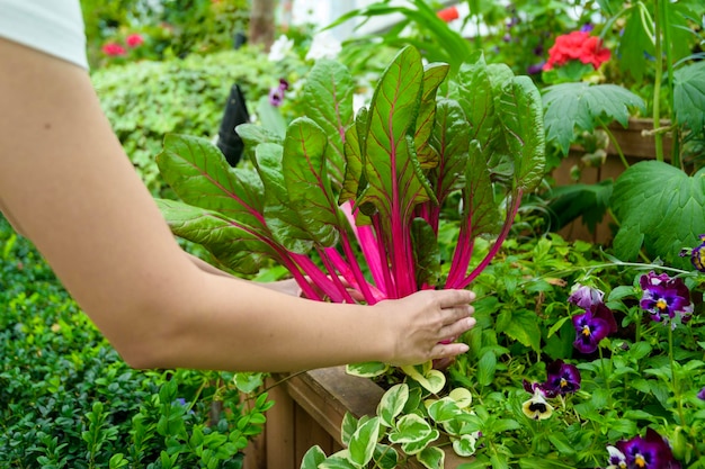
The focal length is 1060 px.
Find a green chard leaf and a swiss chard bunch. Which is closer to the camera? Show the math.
Green chard leaf: pixel (330, 109), depth ≈ 131.6 cm
Swiss chard bunch: pixel (367, 179), depth ≈ 113.9 cm
Compare the depths: 113.9 < 131.6
Closer to the camera: swiss chard bunch
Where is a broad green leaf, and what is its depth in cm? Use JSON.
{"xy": [394, 146], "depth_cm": 111.6}
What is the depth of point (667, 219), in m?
1.284
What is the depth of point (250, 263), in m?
1.256
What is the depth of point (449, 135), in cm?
120.6
